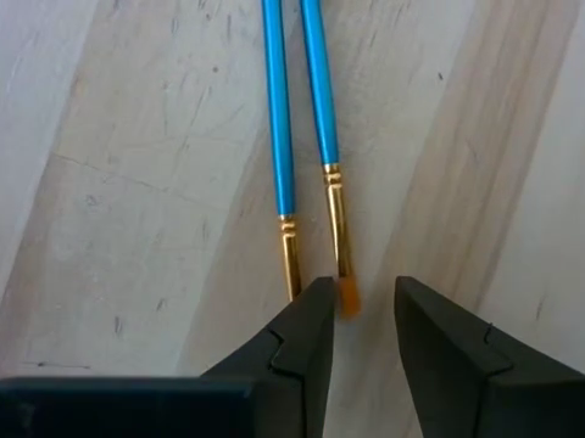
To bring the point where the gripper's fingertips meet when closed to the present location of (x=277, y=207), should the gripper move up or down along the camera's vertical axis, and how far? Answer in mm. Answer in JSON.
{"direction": "up", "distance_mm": 23}

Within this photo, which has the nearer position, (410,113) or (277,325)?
(277,325)

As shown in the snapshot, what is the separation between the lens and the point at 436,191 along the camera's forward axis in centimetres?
10.9

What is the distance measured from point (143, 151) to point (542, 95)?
11.2 cm

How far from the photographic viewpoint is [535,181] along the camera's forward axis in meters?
0.110

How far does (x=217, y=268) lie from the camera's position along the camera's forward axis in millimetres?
108

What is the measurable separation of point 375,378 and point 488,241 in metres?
0.052

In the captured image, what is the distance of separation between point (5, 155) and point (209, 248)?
2.10 inches

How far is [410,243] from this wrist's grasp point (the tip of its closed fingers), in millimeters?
19

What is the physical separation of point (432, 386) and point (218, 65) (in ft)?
0.297

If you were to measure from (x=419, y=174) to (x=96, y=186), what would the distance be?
0.279 ft

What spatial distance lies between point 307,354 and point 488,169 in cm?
7.9

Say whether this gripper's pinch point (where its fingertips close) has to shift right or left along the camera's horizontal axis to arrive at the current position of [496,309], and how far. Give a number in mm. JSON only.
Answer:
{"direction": "right", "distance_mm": 41}

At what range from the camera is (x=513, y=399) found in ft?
0.159

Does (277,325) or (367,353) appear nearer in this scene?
(277,325)

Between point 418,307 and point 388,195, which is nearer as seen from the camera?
point 418,307

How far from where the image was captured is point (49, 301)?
10.6cm

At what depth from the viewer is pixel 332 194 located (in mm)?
105

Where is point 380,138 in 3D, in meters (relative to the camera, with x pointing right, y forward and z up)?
(0.024, 0.107, 0.022)

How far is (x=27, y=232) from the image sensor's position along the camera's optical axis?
0.343 feet

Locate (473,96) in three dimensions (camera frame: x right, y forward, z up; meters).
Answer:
(0.051, 0.107, 0.035)

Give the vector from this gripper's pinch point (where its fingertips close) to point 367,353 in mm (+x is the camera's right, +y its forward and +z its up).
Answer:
(1, 5, -19)

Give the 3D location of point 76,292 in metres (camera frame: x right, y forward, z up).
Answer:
(-0.055, 0.107, -0.019)

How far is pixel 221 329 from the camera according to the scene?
0.110 metres

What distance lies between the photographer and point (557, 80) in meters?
0.107
